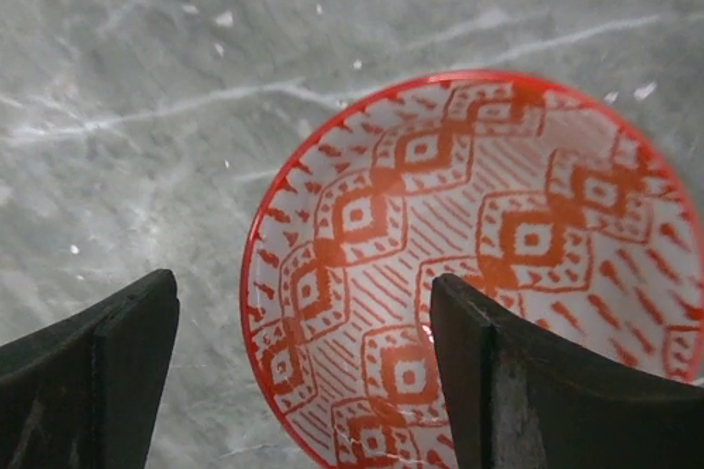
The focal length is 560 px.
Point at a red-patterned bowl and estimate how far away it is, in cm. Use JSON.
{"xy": [497, 179], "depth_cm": 17.3}
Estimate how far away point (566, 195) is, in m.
0.16
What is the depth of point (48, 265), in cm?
21.1
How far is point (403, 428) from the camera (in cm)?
16.8
